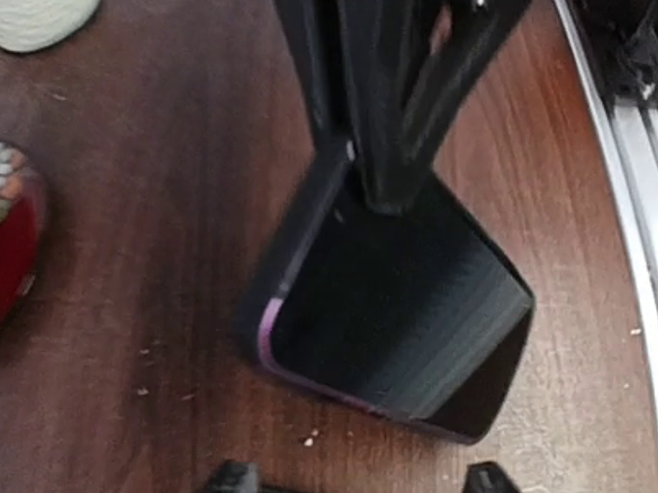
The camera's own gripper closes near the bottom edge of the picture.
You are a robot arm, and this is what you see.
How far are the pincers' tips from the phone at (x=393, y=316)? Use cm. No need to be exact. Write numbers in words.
Seven centimetres.
